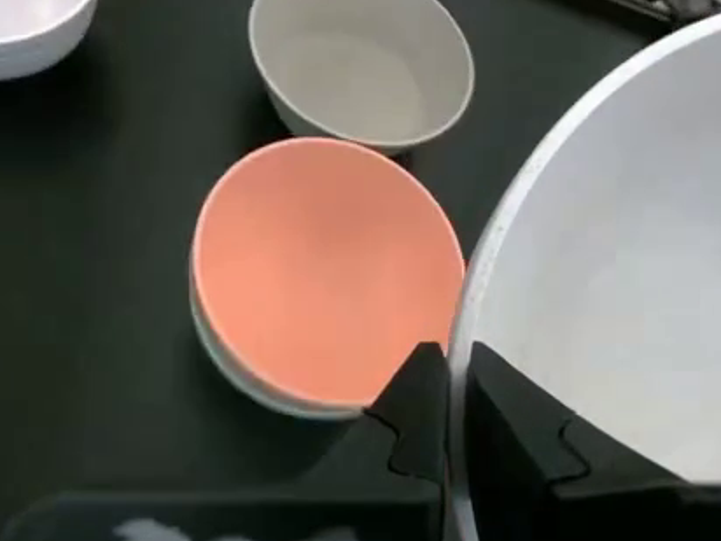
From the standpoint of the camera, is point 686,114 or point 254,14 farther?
point 254,14

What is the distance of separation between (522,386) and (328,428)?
0.302 meters

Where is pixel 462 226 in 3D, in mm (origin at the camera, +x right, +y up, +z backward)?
(83, 35, -452)

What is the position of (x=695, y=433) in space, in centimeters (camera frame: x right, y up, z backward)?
(8.8, -4.3, -14.3)

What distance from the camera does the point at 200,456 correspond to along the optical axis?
0.344 m

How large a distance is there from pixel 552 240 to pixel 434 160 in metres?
0.359

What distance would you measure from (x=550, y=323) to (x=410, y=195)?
188 millimetres

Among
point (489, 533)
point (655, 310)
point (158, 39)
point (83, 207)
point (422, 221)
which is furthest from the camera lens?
point (158, 39)

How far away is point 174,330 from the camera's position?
36.6 centimetres

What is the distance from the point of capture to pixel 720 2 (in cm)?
64.8

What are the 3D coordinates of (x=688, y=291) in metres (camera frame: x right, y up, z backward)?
(0.084, -0.005, -0.140)

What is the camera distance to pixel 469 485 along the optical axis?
0.291 feet

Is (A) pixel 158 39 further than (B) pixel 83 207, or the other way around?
(A) pixel 158 39

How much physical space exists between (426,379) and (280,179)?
0.757 ft

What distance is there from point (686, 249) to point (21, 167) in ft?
1.272

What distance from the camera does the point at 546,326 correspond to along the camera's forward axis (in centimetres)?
12.9

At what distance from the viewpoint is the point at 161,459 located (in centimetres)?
33.8

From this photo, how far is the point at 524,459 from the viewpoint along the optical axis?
0.207ft

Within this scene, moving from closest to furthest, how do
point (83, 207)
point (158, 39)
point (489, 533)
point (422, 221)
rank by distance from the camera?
point (489, 533) → point (422, 221) → point (83, 207) → point (158, 39)

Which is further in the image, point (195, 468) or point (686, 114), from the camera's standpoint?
point (195, 468)

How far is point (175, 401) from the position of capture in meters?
0.351

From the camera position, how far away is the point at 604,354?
0.136 meters

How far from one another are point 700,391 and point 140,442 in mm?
300
